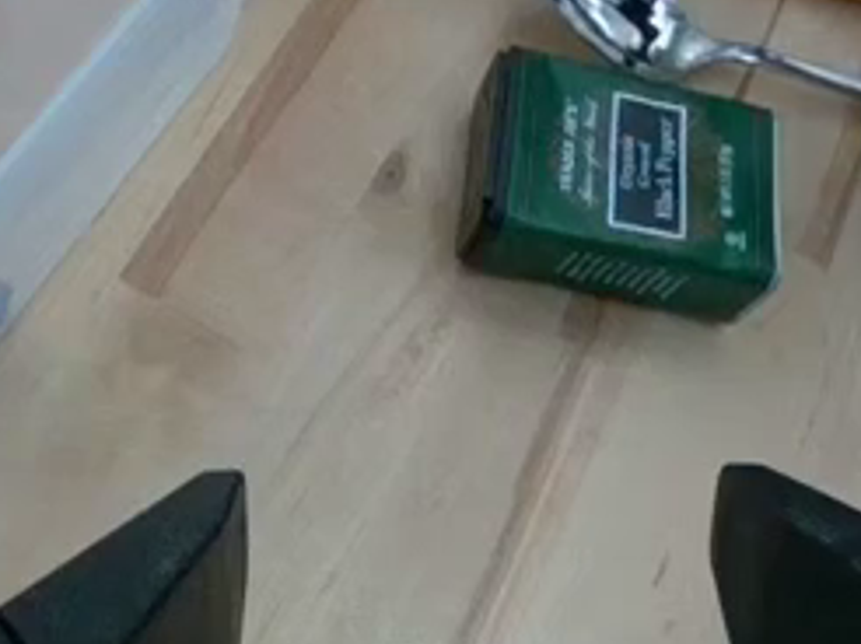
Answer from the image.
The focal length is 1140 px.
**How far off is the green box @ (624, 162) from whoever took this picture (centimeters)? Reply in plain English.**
The green box @ (624, 162) has a depth from the camera of 30.3 centimeters.

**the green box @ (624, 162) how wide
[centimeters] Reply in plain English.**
Measured across, the green box @ (624, 162) comes to 8.4 centimeters.

